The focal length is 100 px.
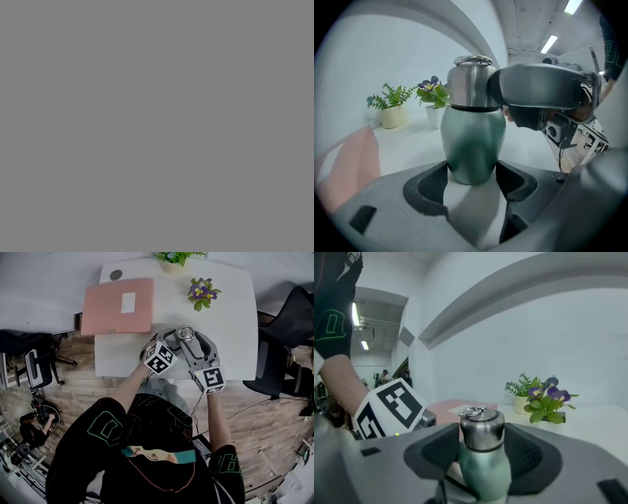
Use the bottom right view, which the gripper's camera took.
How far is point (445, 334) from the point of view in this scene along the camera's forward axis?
3.069 feet

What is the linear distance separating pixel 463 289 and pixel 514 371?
2.047ft

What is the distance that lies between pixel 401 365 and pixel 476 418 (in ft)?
9.68

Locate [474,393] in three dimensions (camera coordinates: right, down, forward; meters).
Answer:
(0.026, 0.112, 0.715)

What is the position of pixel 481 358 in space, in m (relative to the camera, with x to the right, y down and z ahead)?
(0.071, -0.133, 0.645)

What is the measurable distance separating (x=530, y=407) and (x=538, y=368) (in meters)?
0.32

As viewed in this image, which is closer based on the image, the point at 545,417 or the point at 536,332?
the point at 545,417

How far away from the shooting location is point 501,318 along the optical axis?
51.3cm

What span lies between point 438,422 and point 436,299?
1.05 metres

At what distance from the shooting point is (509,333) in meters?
0.49

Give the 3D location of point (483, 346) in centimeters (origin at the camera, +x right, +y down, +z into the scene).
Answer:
(8.6, -21.2, 62.1)

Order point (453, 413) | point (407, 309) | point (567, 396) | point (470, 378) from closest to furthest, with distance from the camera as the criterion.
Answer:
1. point (567, 396)
2. point (453, 413)
3. point (470, 378)
4. point (407, 309)

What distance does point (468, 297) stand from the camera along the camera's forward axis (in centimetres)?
54.5

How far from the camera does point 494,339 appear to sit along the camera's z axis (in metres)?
0.56

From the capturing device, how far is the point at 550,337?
0.35m

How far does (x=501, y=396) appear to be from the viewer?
0.56 meters

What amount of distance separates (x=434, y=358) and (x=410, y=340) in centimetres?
49.4

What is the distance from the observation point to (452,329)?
84.5 cm

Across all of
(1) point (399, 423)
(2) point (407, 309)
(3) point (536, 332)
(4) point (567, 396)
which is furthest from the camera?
(2) point (407, 309)

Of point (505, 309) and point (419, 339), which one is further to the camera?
point (419, 339)

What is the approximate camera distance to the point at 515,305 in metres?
0.44

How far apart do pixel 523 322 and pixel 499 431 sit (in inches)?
21.62

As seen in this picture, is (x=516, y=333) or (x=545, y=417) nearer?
(x=545, y=417)
